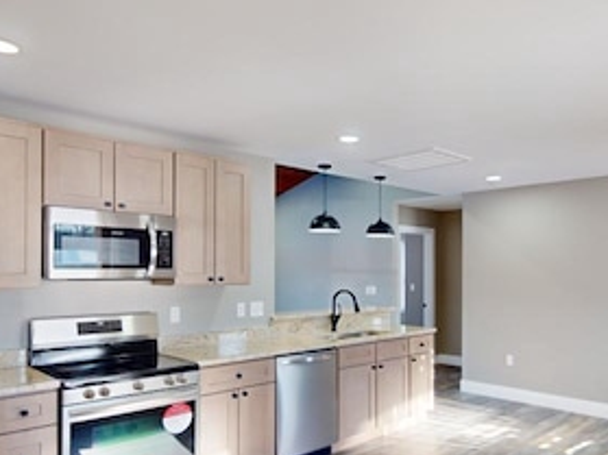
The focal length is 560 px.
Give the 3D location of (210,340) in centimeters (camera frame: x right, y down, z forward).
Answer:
(-68, 86, 424)

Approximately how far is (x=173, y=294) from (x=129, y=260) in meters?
0.57

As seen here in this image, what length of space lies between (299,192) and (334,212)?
0.53m

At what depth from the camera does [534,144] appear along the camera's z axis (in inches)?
162

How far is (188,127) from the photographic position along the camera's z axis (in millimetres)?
3955

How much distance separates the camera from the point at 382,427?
4.76 m

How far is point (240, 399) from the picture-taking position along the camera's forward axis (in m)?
3.75

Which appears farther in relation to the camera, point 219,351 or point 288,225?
point 288,225

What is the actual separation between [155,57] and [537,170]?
3.75 meters

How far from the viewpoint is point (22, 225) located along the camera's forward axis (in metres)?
3.28

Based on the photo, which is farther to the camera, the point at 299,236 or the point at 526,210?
the point at 299,236

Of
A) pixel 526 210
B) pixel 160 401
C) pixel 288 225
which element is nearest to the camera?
pixel 160 401

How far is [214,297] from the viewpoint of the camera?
171 inches

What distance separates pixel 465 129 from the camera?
377 cm

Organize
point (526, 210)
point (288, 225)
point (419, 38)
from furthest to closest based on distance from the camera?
point (288, 225) → point (526, 210) → point (419, 38)

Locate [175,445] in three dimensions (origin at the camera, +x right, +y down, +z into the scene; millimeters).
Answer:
(-745, 1304, 3342)

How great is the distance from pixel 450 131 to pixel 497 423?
2945 mm

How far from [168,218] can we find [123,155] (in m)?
0.48

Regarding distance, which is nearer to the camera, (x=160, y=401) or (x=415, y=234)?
(x=160, y=401)

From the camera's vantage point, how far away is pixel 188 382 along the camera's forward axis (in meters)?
3.42

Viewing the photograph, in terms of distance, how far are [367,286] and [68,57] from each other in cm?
527

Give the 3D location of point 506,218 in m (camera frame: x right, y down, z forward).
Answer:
(2.31, -0.09, 6.13)

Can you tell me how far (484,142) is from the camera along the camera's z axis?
4099 mm
